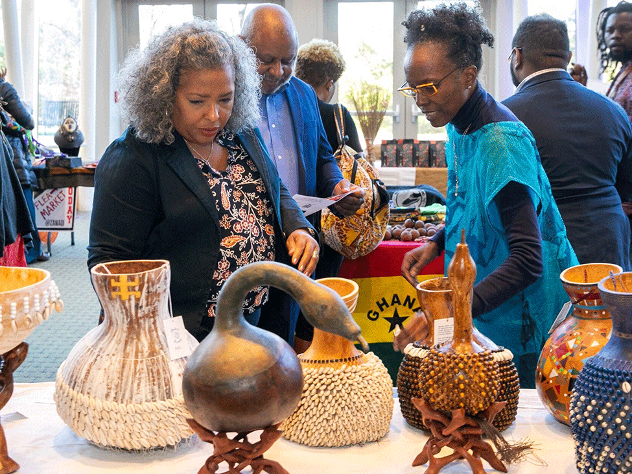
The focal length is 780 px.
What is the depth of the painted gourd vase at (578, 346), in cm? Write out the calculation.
Endpoints: (599, 262), (558, 421)
Physical size ≈ 28.6 cm
Size in pixels = √((599 - 558)² + (421 - 262)²) = 164 px
Depth = focal length × physical size / size in pixels = 780 × 28.6 / 164 = 136.0 cm
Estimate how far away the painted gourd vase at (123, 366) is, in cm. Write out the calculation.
Endpoints: (123, 260), (123, 449)
Physical size ≈ 30.9 cm
Size in pixels = 449 - 260 = 189 px
Depth = focal length × physical size / size in pixels = 780 × 30.9 / 189 = 127.5 cm
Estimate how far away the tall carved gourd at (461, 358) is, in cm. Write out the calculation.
Endpoints: (457, 246), (490, 406)
Physical size ≈ 26.2 cm
Size in pixels = √((490 - 457)² + (406 - 246)²) = 163 px
Depth = focal length × physical size / size in pixels = 780 × 26.2 / 163 = 125.4 cm
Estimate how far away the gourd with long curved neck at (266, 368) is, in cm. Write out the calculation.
Endpoints: (324, 285), (195, 420)
Physical size ≈ 26.5 cm
Size in pixels = √((324 - 195)² + (420 - 285)²) = 187 px
Depth = focal length × physical size / size in pixels = 780 × 26.5 / 187 = 110.5 cm
